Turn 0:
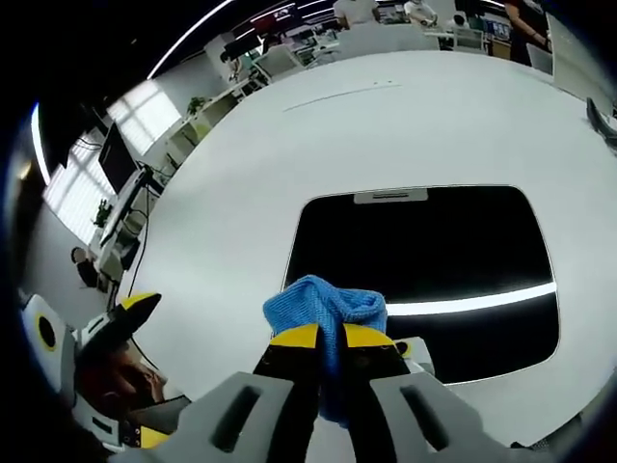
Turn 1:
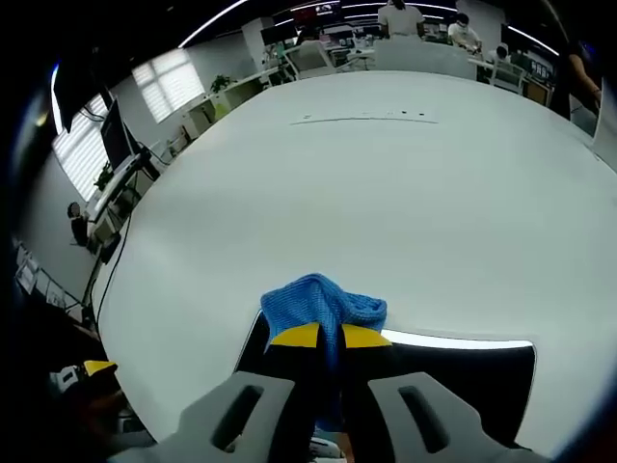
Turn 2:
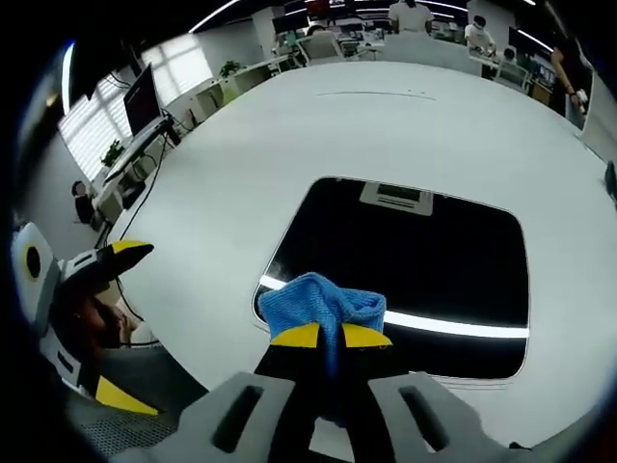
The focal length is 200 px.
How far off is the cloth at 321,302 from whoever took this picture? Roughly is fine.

approximately 4 inches

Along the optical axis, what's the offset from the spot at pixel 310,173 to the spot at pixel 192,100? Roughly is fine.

approximately 107 inches

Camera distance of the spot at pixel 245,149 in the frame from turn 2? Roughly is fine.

approximately 13 inches

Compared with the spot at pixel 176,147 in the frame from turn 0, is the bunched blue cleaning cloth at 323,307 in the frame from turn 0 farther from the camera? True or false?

false

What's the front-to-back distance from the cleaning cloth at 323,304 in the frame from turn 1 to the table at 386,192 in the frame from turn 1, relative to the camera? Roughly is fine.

approximately 4 inches

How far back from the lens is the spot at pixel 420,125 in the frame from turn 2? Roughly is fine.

approximately 11 inches

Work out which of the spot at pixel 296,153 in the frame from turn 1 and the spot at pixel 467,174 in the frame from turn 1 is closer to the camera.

the spot at pixel 467,174 in the frame from turn 1

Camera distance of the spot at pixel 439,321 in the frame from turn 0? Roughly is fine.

approximately 4 inches

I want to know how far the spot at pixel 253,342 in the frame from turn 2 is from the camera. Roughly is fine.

approximately 6 inches

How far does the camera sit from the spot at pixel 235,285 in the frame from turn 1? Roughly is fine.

approximately 7 inches

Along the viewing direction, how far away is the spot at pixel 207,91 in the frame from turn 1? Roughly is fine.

approximately 122 inches

